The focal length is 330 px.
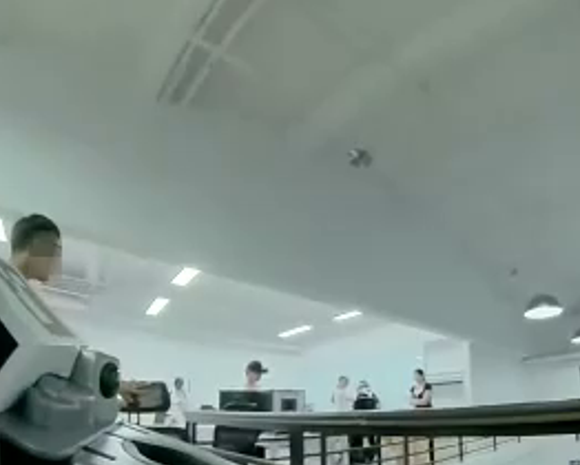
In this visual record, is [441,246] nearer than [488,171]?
No

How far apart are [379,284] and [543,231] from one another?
7.742ft

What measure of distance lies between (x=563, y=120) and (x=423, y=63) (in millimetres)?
1437

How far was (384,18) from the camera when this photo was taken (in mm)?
2468

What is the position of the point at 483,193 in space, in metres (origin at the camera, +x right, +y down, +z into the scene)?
(2.156, -0.556, 3.536)

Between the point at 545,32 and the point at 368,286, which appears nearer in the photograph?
the point at 545,32

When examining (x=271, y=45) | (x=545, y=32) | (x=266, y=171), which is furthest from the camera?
(x=266, y=171)

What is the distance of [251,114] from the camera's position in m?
3.48

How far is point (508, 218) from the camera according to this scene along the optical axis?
3.69 metres

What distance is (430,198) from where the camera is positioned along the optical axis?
12.611 ft

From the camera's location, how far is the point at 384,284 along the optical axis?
4036mm

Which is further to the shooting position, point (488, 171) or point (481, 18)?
point (488, 171)

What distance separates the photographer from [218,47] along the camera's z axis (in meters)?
2.73

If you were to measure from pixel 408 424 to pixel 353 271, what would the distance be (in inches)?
121.52

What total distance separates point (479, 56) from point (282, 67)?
5.293 ft

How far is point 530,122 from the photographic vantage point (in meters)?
2.69

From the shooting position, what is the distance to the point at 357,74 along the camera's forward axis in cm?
291.2

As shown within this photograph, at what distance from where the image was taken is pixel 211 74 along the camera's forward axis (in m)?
3.13

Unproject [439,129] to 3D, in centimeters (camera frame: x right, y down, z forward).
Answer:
(135.1, -106.3, 311.4)

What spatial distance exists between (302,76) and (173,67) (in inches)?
41.07

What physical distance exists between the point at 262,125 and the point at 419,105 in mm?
1502

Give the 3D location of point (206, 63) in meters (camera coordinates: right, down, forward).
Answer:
(-0.719, -1.339, 2.866)

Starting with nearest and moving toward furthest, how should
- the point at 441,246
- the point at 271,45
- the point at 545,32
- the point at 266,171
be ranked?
the point at 545,32, the point at 271,45, the point at 266,171, the point at 441,246
